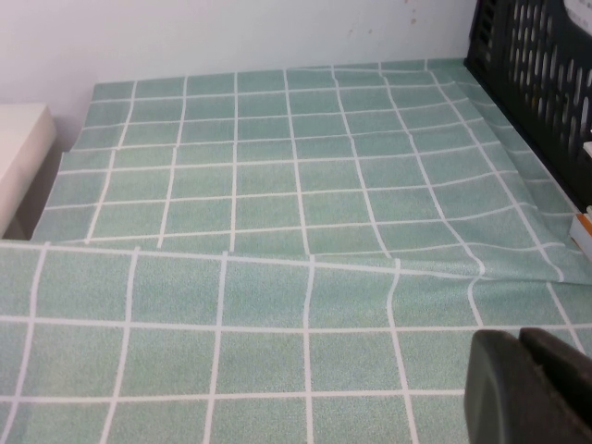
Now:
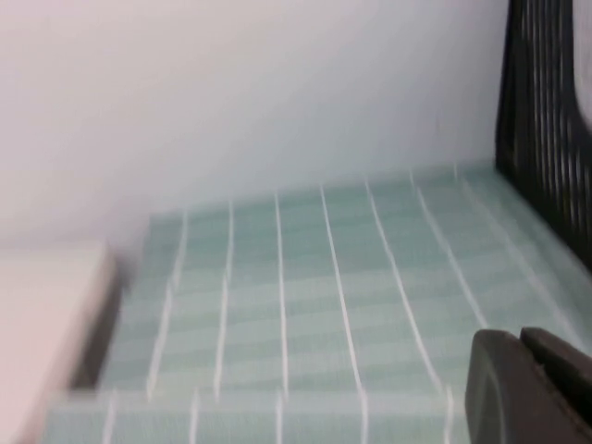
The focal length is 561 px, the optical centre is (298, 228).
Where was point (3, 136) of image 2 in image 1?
out of view
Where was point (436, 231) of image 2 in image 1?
[400, 122]
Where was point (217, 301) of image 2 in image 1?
[165, 169]
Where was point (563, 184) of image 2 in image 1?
[535, 80]
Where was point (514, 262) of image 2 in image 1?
[476, 154]
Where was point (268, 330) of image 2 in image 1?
[217, 201]
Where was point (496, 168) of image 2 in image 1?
[467, 65]
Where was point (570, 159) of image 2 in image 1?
[545, 51]
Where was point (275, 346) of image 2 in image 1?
[223, 215]
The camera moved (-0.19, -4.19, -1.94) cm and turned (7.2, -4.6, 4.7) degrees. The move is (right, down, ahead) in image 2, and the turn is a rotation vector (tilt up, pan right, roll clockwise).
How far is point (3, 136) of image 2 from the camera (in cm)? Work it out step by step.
In image 1: out of view, so can't triangulate
Depth ≈ 52.8 cm
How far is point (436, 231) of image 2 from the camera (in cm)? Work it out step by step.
In image 1: (400, 122)
Lens distortion: small
With the camera's turn undone = (400, 122) rotated by (-7.2, 4.6, -4.7) degrees = (439, 183)
Parallax in y = 183 − 231 = -48 px
Pixels from centre = 183 − 228 = -45 px
Depth = (focal length × move down − pixels from centre × move ahead) ÷ parallax = (561 × (-4.19) − (-45) × (-1.94)) ÷ (-48) = (-2350.59 − 87.3) ÷ (-48) = -2437.89 ÷ (-48) = 50.8 cm
